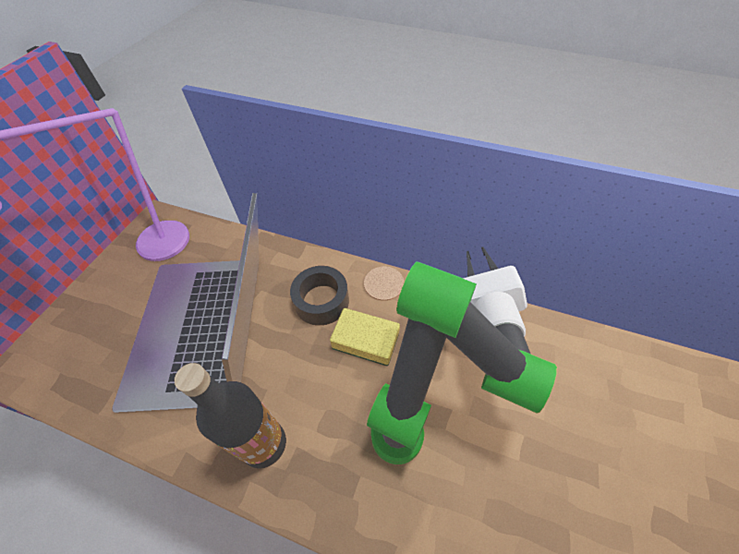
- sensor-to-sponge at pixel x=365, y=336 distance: 28.0 in
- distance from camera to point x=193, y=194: 79.5 in
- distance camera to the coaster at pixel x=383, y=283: 32.3 in
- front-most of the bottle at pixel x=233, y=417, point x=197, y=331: the bottle at pixel x=233, y=417
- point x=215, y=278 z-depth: 32.8 in
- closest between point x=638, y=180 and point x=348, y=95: point x=638, y=180
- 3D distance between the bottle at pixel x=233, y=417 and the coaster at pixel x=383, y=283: 17.1 in
